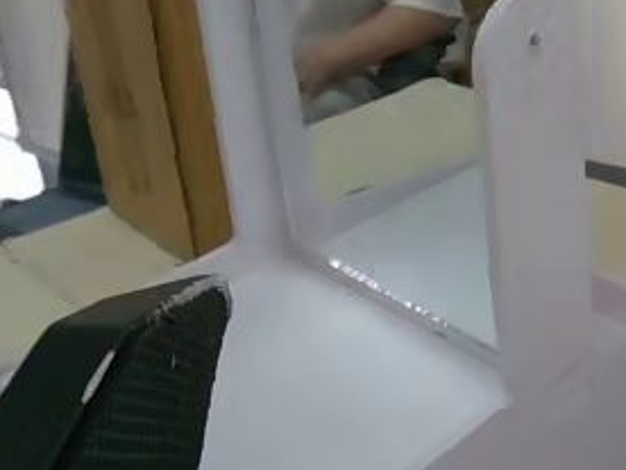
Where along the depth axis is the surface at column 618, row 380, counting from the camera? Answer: 29.7 cm.
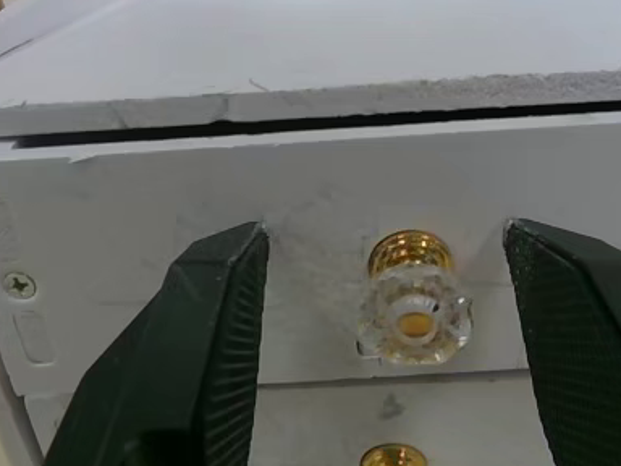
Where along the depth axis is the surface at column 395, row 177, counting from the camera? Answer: 10.2 cm.
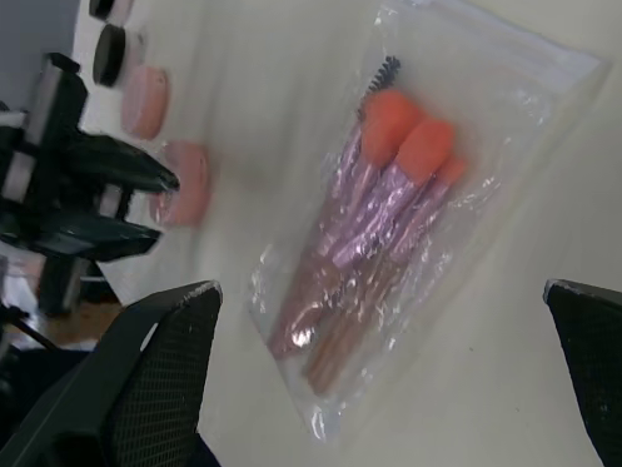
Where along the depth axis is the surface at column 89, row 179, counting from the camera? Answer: 22.5 cm.
